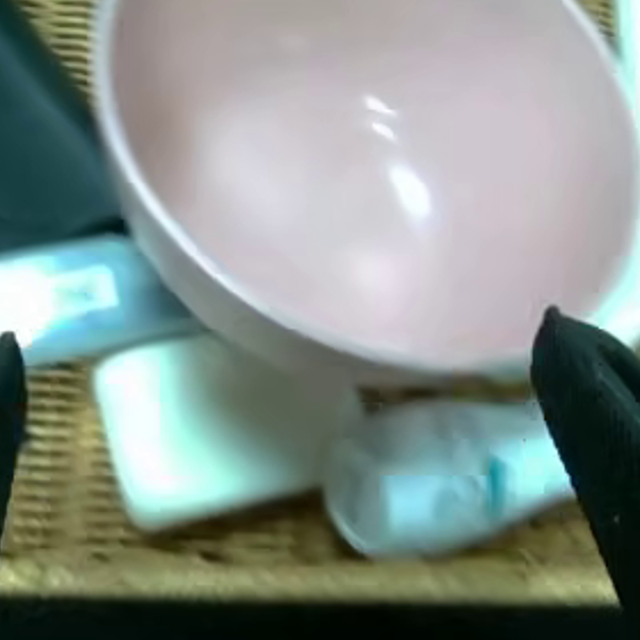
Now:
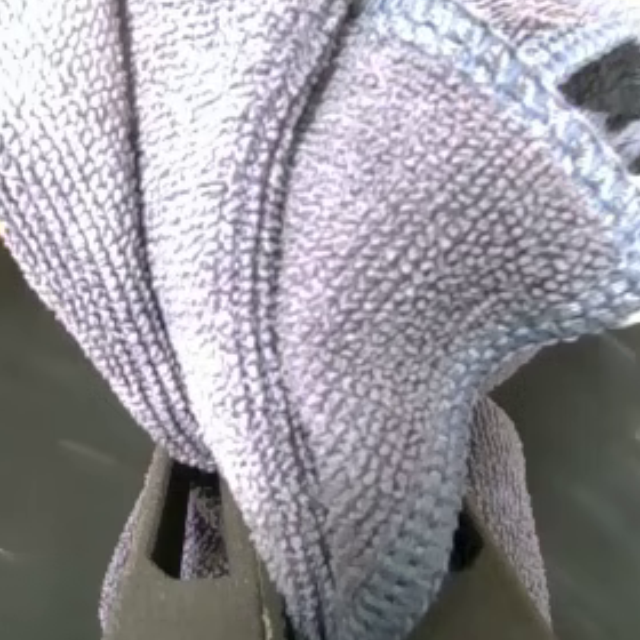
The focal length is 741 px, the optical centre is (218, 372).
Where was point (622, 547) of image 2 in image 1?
out of view
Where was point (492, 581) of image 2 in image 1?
on the gripper
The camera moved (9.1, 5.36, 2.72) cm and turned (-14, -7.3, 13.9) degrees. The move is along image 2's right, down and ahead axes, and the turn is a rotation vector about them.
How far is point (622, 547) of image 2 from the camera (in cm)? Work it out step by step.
Match in image 1: out of view, so can't triangulate
Depth ≈ 22.0 cm
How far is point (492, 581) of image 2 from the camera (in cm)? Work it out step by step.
Match in image 1: it moves with the camera, so can't triangulate
Depth ≈ 9.1 cm
